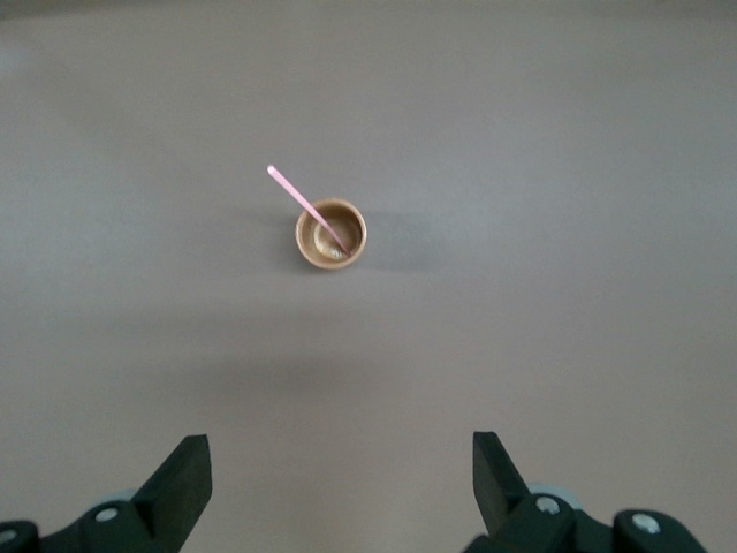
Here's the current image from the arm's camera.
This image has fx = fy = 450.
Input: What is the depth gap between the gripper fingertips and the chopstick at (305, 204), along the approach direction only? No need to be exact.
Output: About 36 centimeters.
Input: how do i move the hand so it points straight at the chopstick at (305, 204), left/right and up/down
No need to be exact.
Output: 6 centimeters left / 10 centimeters up.
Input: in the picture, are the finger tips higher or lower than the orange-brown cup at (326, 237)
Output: Lower.
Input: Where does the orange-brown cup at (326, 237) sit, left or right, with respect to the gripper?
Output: Left.
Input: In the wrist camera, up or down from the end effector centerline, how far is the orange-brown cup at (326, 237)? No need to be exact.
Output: 6 centimeters up.
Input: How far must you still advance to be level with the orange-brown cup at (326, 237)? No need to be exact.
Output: About 43 centimeters.
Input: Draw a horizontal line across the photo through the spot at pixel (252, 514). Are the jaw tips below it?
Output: No.
